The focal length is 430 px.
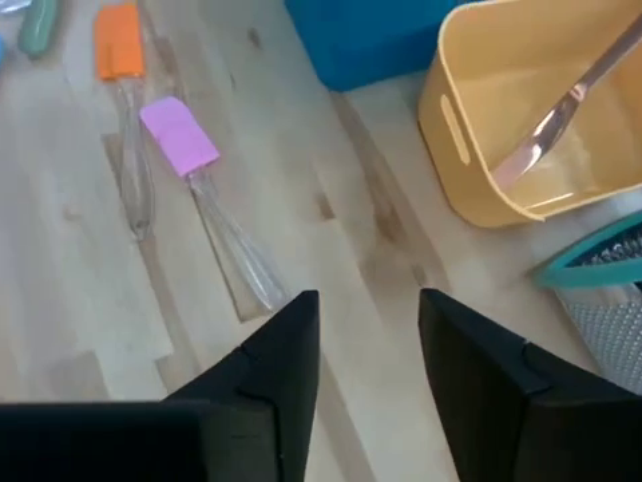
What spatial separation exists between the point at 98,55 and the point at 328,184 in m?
0.187

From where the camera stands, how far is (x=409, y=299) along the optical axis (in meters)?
0.303

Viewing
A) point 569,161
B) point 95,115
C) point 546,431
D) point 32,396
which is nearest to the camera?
point 546,431

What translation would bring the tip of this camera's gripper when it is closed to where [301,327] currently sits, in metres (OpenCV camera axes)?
(-0.018, -0.002, -0.026)

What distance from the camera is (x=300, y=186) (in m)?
0.312

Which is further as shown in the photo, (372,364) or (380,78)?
(380,78)

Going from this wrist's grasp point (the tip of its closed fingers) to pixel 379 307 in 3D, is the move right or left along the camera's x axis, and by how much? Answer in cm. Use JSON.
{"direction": "right", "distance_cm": 2.6}

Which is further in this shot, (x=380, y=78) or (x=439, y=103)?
(x=380, y=78)

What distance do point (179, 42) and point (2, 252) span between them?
188mm

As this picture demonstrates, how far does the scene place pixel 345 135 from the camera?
12.81 inches

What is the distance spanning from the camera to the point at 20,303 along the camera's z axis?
273 millimetres

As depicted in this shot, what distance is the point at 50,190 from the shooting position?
290 millimetres

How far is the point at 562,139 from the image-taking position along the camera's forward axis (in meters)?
0.344

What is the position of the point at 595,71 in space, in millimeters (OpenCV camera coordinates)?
(194, -120, 297)

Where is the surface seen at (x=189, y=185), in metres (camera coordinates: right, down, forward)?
(-0.090, -0.038, 0.302)

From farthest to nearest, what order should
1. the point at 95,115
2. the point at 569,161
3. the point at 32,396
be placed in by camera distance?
the point at 569,161 > the point at 95,115 > the point at 32,396

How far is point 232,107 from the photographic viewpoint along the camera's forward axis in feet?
1.047

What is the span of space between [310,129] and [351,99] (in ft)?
0.134

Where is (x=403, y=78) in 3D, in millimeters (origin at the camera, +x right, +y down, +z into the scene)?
(66, -129, 343)

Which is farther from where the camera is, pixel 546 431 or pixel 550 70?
pixel 550 70

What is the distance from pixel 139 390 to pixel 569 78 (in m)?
0.403

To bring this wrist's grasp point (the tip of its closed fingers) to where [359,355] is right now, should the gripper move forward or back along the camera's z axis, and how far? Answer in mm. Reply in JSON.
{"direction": "forward", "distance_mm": 182}

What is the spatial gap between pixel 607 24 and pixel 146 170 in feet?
1.170

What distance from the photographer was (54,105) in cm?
30.3

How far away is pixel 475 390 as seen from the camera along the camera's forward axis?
0.075 m

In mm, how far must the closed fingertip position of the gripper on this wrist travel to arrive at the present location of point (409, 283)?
203

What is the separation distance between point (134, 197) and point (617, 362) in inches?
13.06
